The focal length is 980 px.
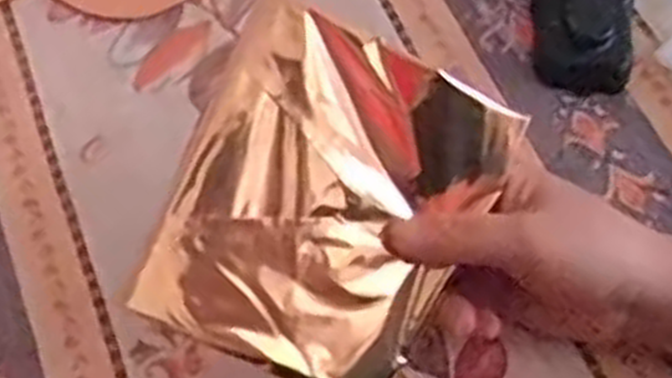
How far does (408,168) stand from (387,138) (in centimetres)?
1.5

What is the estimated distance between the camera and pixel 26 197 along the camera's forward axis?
48.2cm

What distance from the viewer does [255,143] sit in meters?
0.39

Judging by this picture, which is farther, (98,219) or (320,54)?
(98,219)

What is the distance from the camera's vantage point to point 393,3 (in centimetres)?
52.7

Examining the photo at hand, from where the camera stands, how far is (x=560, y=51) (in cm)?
50.3

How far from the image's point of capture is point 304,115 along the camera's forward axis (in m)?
0.39

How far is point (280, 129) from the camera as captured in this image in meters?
0.39

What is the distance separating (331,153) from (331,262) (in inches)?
1.71

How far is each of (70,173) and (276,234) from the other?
0.15 meters

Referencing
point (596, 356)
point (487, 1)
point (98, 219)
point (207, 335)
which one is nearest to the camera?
point (207, 335)

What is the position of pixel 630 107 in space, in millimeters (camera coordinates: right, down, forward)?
(151, -42, 491)

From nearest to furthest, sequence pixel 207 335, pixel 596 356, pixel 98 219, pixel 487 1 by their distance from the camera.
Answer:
pixel 207 335 < pixel 596 356 < pixel 98 219 < pixel 487 1

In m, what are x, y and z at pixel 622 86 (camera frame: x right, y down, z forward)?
(0.148, -0.053, 0.495)

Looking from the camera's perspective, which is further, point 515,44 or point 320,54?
point 515,44

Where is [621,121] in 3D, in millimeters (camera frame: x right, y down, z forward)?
(145, -34, 489)

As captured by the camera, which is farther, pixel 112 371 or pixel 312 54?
pixel 112 371

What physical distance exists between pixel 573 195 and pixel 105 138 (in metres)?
0.23

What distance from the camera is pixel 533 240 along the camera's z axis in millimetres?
380

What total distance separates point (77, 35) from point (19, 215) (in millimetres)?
107

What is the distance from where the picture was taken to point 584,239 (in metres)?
0.39

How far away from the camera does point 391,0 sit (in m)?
0.53

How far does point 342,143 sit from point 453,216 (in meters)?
0.05
